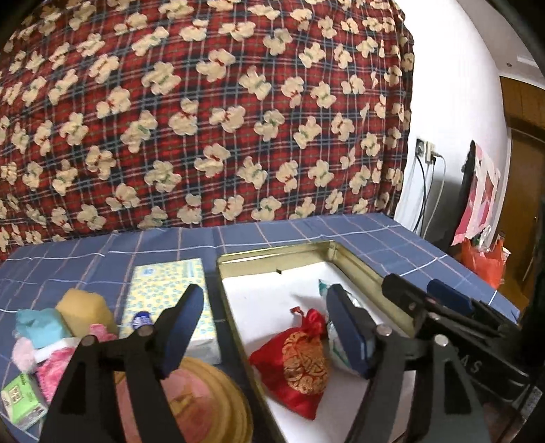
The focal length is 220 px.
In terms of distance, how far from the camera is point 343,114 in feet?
1.622

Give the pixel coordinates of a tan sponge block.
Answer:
(83,310)

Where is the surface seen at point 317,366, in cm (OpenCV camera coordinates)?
(3.9, 11.8, 14.3)

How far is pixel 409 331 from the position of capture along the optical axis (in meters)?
0.201

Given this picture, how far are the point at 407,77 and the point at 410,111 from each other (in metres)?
0.122

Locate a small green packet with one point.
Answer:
[20, 402]

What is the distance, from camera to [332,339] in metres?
0.175

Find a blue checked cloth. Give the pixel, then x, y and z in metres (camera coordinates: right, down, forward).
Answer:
(288, 234), at (0.035, 0.030, 0.476)

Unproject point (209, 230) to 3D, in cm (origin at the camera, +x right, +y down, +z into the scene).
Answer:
(-14.0, 1.8, 46.0)

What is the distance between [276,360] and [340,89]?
58.8 cm

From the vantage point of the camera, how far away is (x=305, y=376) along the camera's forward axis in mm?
134

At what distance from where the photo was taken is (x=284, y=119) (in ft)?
1.477

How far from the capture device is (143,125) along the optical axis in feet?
1.073

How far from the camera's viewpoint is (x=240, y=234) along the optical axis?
451 mm

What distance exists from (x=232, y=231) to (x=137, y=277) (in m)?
0.264

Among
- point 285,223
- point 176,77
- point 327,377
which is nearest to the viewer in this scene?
point 327,377

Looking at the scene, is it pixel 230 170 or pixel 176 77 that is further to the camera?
pixel 230 170

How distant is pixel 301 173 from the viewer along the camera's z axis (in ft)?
1.729

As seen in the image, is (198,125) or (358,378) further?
(198,125)

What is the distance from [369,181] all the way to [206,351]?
2.071 ft
